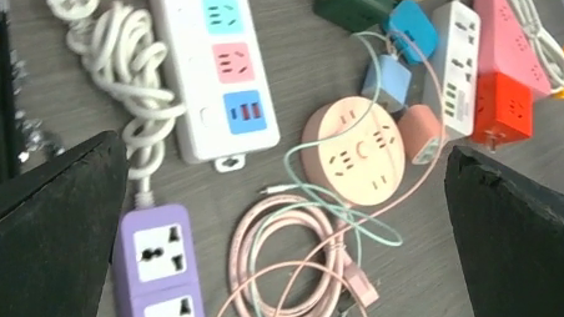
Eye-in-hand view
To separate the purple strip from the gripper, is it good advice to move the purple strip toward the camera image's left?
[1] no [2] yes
[2] yes
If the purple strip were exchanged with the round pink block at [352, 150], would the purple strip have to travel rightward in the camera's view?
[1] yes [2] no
[1] yes
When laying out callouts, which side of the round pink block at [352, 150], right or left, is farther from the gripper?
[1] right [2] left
[1] right
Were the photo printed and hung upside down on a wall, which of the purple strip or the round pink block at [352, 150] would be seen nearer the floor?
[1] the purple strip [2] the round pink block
[2] the round pink block
